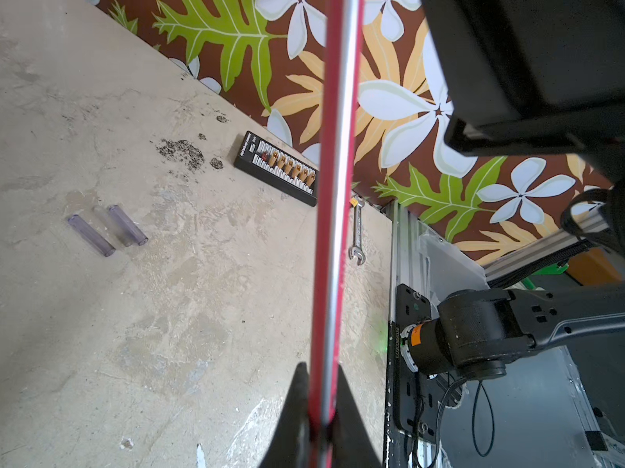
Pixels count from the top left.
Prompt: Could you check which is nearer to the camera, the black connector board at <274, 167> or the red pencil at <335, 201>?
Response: Looks like the red pencil.

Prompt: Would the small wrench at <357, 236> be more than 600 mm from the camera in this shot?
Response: nope

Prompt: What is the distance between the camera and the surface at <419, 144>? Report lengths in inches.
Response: 19.2 in, roughly.

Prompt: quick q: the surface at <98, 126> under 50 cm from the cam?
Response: yep

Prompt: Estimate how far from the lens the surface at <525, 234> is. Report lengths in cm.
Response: That's 55.6 cm.

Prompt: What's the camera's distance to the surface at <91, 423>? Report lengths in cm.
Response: 19.9 cm, roughly.

